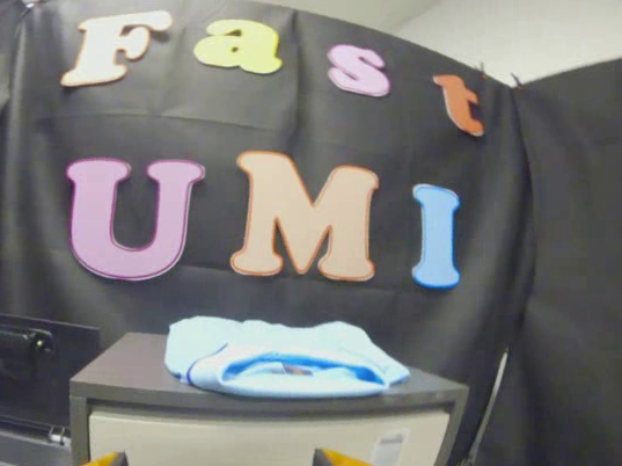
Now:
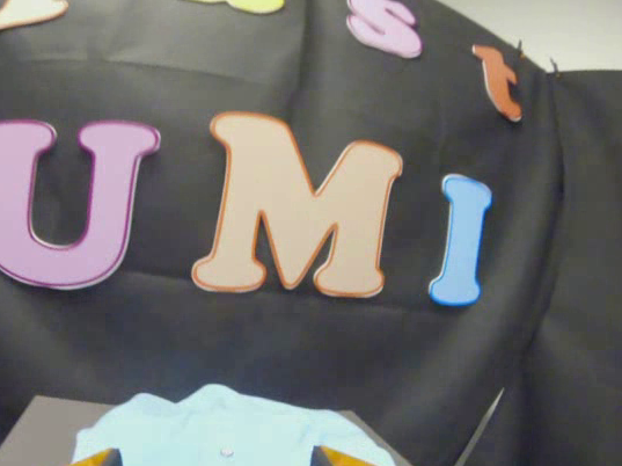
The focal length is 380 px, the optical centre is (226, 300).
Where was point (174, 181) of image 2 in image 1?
[215, 200]
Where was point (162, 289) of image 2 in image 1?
[209, 277]
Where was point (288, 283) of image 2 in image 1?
[300, 269]
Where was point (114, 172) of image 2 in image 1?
[173, 195]
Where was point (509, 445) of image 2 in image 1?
[516, 416]
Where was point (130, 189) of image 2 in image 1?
[185, 207]
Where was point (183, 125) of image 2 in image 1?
[218, 160]
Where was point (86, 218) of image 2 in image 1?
[154, 228]
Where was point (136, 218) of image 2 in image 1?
[189, 227]
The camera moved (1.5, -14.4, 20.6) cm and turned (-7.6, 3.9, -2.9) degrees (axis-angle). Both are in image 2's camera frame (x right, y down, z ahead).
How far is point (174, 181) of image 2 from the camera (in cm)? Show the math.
Same point in image 1: (215, 200)
Lens distortion: too large to triangulate
Depth ≈ 53.4 cm
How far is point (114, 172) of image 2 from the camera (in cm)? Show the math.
Same point in image 1: (173, 195)
Lens distortion: too large to triangulate
Depth ≈ 51.2 cm
